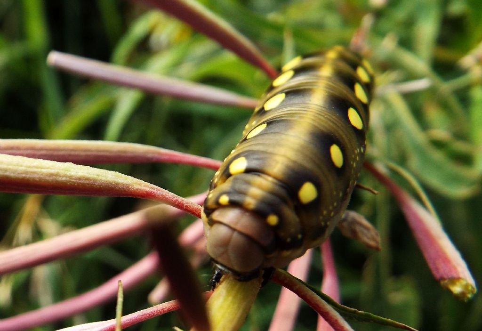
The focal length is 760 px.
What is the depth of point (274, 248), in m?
0.052
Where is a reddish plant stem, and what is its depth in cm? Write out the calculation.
Pixel: (148, 81)
Endpoints: (46, 60), (255, 104)
Apparent span = √((255 − 46)² + (104 − 60)²) = 214 px
Real span ≈ 2.4 cm
Distance from the camera = focal length × real span / apparent span = 760 × 2.4 / 214 = 8.5 cm
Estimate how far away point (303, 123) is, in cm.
5.6
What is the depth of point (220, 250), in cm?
5.2
